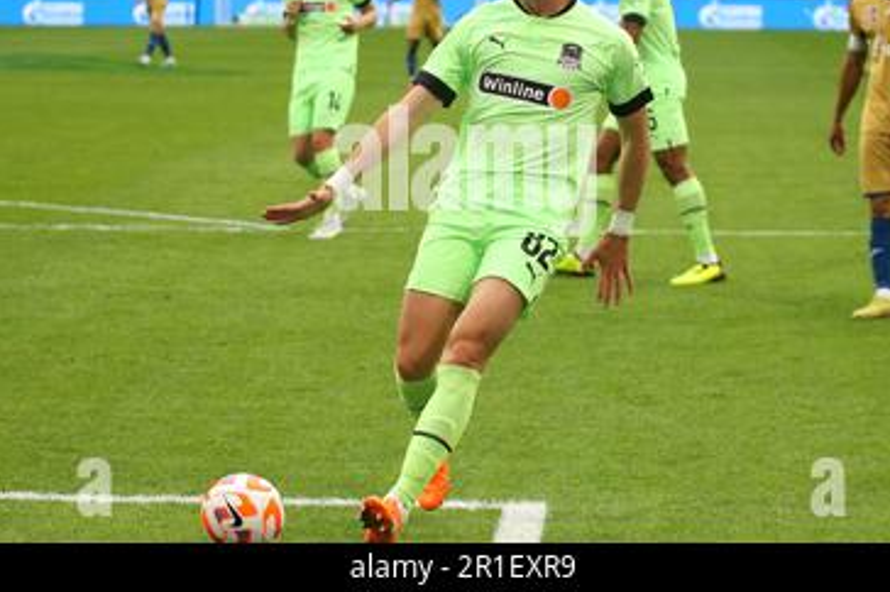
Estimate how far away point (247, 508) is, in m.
7.051
